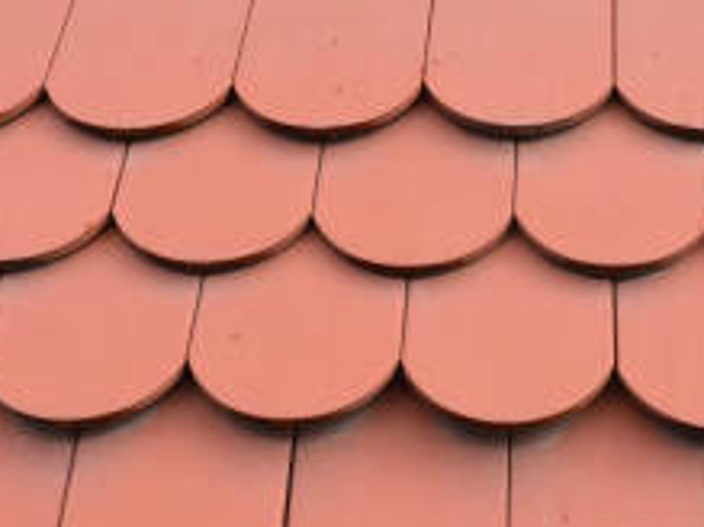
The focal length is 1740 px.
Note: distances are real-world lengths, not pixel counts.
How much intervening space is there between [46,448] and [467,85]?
1.67 ft

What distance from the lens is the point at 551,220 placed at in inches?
61.7

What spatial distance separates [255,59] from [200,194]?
0.16m

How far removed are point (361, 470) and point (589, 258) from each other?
275mm

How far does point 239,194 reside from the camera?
1.63 m

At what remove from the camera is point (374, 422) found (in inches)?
60.6

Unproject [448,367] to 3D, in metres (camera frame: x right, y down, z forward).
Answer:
(0.08, 0.09, 1.51)

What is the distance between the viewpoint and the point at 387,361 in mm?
1524

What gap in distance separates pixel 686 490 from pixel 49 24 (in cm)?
79

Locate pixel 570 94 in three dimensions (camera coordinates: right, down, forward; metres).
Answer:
(0.21, -0.16, 1.63)

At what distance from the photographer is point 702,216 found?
1.56 metres

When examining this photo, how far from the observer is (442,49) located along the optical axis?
1.68 metres

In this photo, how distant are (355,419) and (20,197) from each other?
0.39 m

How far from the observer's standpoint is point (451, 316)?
1541 millimetres

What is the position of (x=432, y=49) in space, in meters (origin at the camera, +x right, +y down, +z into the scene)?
(0.08, -0.21, 1.68)

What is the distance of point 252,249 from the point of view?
5.20 feet

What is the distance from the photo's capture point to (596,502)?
1.49m

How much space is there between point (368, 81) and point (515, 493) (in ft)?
1.40
